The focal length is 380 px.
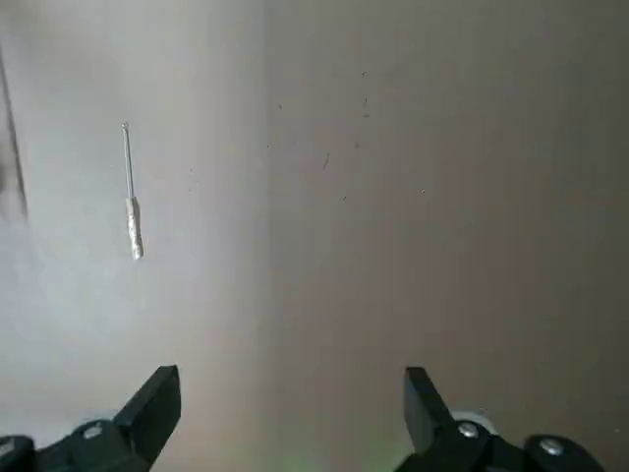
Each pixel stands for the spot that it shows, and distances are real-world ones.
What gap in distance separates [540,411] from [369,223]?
0.423m

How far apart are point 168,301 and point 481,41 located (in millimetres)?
583

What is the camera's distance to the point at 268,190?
55.1 cm

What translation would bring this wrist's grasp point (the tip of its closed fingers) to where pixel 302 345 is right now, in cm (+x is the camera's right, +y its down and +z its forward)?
(-1.3, 11.6, 44.4)

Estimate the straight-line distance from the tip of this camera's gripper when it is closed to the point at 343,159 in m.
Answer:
0.421

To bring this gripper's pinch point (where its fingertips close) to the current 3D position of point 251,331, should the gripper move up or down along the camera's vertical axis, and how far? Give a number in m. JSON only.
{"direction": "down", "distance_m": 0.093}

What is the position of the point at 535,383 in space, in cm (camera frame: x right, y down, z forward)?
(35.2, 23.5, 60.6)

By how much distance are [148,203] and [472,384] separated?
0.576 meters

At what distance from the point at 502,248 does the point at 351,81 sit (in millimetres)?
328

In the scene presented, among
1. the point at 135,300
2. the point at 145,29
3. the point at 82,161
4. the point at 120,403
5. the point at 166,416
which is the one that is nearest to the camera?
the point at 166,416

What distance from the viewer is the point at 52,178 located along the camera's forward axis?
0.552 meters

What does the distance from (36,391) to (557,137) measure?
898 mm

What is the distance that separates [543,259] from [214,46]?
561 mm

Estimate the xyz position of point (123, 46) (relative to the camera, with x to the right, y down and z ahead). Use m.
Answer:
(-0.262, -0.260, 0.514)

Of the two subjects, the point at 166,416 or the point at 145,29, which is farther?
the point at 145,29

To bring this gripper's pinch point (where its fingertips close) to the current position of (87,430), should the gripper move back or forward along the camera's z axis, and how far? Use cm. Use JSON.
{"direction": "back", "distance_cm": 6.1}

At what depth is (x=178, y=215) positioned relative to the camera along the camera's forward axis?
22.06 inches

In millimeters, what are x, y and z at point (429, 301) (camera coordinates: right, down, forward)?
(175, 98, 582)

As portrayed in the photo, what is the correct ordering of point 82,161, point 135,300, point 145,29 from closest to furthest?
point 145,29, point 82,161, point 135,300

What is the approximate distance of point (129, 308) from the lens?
592 millimetres

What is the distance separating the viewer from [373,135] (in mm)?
533

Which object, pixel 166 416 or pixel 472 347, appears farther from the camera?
pixel 472 347

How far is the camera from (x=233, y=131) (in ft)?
1.754

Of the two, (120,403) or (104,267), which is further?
(120,403)

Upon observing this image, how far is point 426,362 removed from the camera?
1.976 ft

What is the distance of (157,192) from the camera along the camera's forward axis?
55.4cm

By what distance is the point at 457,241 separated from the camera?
1.845ft
